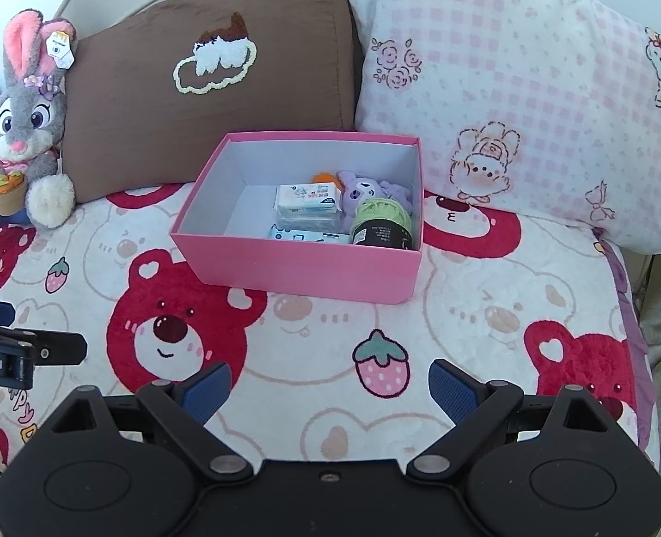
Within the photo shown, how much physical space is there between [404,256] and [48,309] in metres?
0.581

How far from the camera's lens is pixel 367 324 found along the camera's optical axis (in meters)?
0.410

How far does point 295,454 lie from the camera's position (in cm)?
32.1

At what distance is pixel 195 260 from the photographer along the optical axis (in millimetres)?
411

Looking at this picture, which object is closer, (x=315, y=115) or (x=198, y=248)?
(x=198, y=248)

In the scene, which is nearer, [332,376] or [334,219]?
[332,376]

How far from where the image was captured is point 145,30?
1.463 ft

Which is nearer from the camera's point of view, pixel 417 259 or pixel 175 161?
pixel 417 259

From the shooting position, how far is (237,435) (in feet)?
1.098

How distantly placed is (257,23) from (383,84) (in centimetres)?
20.2

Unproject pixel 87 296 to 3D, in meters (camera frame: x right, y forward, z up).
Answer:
(-0.398, 0.461, -0.040)

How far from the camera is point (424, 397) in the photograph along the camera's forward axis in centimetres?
34.8

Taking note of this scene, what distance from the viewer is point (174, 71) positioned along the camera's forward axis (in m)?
0.450

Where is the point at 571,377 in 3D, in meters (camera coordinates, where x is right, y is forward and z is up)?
(0.296, 0.331, -0.129)

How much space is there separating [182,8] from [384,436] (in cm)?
70.0

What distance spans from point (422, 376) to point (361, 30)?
1.583 feet

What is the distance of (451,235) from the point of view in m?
0.476

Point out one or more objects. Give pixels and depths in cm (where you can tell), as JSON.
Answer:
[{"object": "open pink cardboard box", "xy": [305, 270], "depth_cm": 38.8}, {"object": "flat pack", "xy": [308, 235]}, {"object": "plush rabbit", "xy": [22, 129]}, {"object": "purple plush toy", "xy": [363, 189], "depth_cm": 48.6}, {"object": "blanket", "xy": [471, 336], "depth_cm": 38.5}, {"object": "white tissue pack", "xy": [308, 198], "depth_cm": 46.2}]
